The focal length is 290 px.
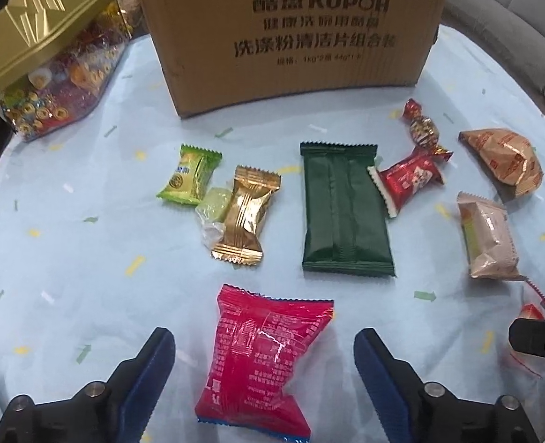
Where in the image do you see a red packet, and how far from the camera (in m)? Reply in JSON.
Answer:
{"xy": [408, 176], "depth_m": 0.168}

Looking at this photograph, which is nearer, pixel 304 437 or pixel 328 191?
pixel 304 437

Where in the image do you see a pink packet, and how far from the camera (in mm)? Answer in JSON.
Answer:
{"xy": [262, 354], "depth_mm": 109}

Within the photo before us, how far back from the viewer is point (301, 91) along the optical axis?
9.04 inches

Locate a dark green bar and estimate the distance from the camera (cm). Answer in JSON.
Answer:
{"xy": [342, 207], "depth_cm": 16.6}

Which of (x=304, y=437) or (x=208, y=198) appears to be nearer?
(x=304, y=437)

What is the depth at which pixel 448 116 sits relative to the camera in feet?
0.742

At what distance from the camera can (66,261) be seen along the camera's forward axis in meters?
0.163

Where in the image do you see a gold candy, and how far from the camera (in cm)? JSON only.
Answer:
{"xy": [247, 214], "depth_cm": 16.6}

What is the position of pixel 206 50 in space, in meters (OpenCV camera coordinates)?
(-0.044, -0.120, 0.172)

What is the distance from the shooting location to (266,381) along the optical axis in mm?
104

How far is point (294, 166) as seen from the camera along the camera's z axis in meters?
0.193

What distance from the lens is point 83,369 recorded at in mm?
128

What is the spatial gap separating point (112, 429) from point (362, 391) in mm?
119

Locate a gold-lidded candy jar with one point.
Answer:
(51,55)

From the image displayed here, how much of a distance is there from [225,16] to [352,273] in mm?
180

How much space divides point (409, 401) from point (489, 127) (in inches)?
11.37

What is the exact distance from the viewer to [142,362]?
80 millimetres

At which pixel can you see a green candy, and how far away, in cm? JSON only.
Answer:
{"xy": [190, 174], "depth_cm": 17.8}

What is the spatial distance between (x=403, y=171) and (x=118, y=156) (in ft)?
0.693

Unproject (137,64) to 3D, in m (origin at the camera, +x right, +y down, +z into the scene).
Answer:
(-0.157, -0.193, 0.282)

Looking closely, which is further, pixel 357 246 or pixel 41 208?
pixel 41 208

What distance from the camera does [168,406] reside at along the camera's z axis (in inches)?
4.74
